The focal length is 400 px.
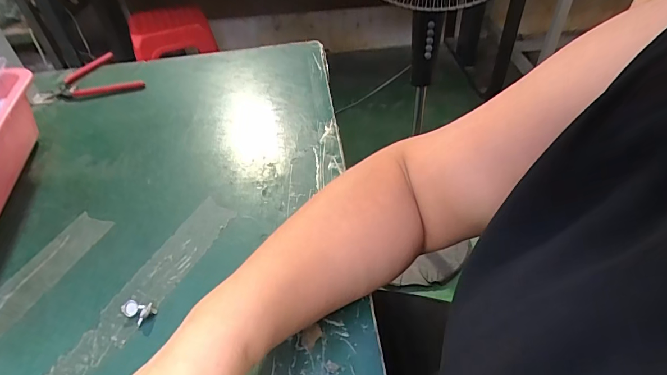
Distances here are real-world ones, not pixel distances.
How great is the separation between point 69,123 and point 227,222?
0.303 metres

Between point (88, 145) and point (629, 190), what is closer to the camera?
point (629, 190)

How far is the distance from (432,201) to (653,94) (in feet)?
0.491

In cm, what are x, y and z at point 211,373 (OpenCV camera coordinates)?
(-6.4, 9.7, 20.6)

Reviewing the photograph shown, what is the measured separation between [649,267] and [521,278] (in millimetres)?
65

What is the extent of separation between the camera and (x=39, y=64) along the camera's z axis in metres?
1.468

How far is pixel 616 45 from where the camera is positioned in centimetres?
20.2

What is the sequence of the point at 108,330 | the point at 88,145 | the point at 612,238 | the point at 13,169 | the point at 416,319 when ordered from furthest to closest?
the point at 416,319 → the point at 88,145 → the point at 13,169 → the point at 108,330 → the point at 612,238

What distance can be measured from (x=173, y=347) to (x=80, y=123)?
424 mm

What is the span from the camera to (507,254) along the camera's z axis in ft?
0.770

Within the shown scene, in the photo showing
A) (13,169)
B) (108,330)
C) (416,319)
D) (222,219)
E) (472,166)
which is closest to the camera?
(472,166)

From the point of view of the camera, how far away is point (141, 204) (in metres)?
0.406

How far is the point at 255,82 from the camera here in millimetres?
563

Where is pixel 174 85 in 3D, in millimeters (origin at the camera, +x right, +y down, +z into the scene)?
(-231, -149, 577)

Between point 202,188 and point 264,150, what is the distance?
0.079 metres

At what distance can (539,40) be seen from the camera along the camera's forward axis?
2241 millimetres

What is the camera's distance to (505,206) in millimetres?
240

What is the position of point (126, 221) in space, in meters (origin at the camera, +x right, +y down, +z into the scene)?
(-0.204, 0.033, 0.390)

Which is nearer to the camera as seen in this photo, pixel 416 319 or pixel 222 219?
pixel 222 219

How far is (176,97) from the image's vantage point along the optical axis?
0.557m

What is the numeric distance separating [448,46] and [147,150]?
6.796 feet

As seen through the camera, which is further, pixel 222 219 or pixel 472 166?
pixel 222 219

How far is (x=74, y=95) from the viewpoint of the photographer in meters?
0.559
